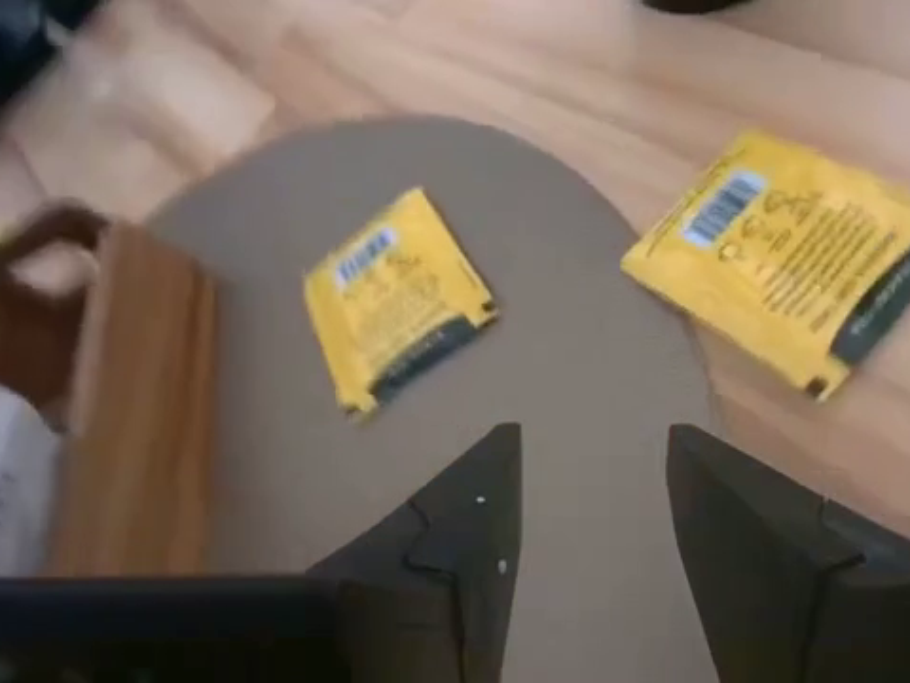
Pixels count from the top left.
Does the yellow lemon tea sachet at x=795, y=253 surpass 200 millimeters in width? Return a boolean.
False
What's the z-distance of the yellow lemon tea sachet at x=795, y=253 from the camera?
176 millimeters
